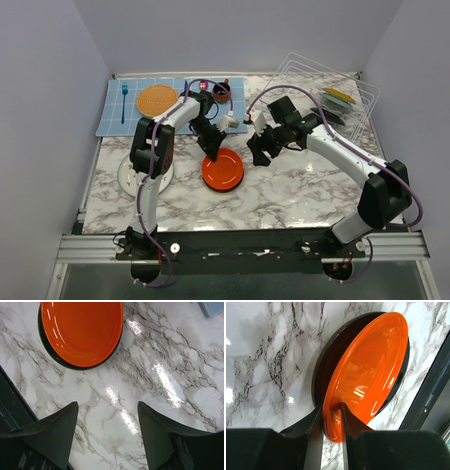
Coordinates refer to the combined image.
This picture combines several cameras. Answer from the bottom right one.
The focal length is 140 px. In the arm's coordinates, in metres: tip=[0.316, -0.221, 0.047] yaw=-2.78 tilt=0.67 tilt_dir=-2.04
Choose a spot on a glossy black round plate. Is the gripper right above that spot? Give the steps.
Glossy black round plate: pixel (327, 361)
Spot straight below the gripper: (333, 405)
Error right in the picture ≈ 0.003 m
Error up in the picture ≈ 0.044 m
Picture right, in the arm's axes = (cos(yaw), sin(yaw)) = (cos(-2.78), sin(-2.78)) = (-0.935, -0.354)
Picture up, in the arm's axes = (-sin(yaw), cos(yaw)) = (0.354, -0.935)
Move = error right * picture right + error up * picture up = 0.003 * (-0.935, -0.354) + 0.044 * (0.354, -0.935) = (0.013, -0.042) m
Target = tip + move = (0.316, -0.221) + (0.013, -0.042) = (0.329, -0.263) m
Length of the move = sqrt(0.013^2 + (-0.042)^2) = 0.044 m
Lined up (within 0.02 m)? 0.044 >= 0.02, so no
